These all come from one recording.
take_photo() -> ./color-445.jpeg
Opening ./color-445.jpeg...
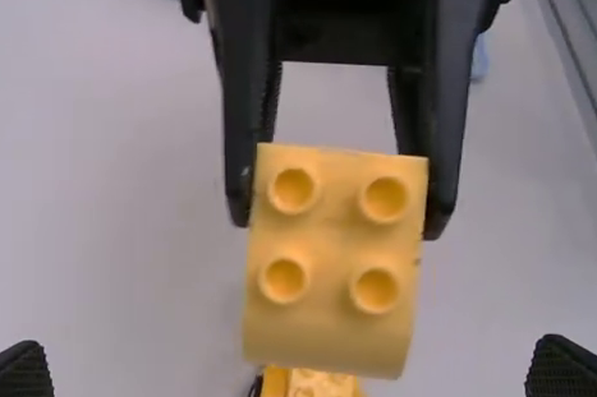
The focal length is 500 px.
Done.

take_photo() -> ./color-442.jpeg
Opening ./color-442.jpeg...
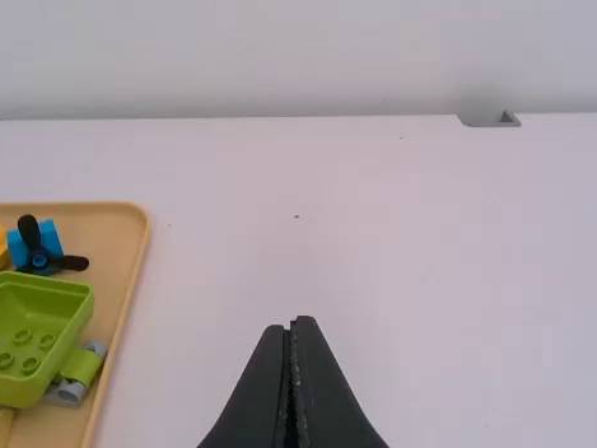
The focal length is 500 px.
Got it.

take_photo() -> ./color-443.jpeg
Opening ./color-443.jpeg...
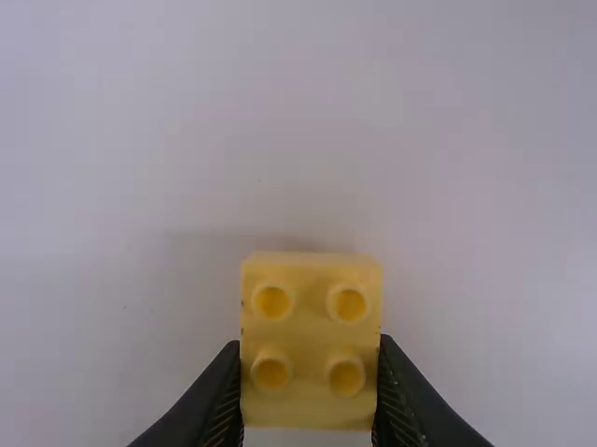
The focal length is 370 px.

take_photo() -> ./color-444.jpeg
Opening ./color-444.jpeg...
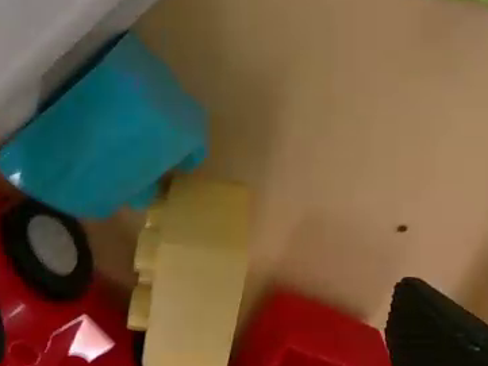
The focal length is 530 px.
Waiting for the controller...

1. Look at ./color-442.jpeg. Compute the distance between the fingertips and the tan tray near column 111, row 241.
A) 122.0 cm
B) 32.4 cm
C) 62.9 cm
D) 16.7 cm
B)
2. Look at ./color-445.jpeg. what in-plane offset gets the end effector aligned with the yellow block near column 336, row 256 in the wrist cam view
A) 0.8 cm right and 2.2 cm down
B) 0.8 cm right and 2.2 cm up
B)
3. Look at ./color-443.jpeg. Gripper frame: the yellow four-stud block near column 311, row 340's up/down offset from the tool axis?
1.5 cm up.
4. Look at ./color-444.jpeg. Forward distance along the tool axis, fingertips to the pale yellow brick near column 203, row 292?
1.3 cm.
